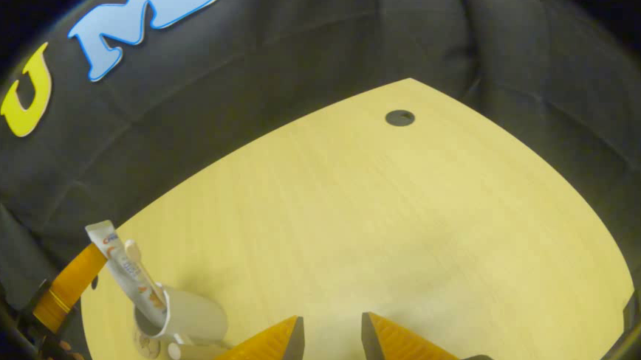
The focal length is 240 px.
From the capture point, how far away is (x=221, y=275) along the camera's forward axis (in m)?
0.281

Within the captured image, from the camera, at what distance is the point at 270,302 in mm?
237

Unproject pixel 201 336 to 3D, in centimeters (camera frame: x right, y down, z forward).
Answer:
(-13.2, 18.2, 18.4)

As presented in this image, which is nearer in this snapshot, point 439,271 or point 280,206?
point 439,271

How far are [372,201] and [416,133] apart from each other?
0.169 metres

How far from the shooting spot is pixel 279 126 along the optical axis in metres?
0.559

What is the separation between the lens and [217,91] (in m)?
0.448

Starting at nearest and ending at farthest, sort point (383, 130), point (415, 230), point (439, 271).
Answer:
point (439, 271)
point (415, 230)
point (383, 130)

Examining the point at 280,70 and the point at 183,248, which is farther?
the point at 280,70

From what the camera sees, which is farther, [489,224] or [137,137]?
[137,137]

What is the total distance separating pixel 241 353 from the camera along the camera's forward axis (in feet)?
0.260

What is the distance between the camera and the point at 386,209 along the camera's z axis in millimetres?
287

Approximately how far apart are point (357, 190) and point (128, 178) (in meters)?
0.571

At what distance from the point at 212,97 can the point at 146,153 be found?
219 mm

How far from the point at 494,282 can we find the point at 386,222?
0.491 feet

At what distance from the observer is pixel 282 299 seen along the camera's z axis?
23.7cm

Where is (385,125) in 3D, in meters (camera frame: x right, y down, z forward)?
(0.111, -0.112, 0.410)

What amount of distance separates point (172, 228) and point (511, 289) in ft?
1.704

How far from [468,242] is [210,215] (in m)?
0.376

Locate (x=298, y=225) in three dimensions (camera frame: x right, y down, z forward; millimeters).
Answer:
(-28, 65, 307)

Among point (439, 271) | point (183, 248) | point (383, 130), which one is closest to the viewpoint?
point (439, 271)

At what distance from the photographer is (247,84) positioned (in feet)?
1.525

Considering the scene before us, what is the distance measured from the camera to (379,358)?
0.077 metres
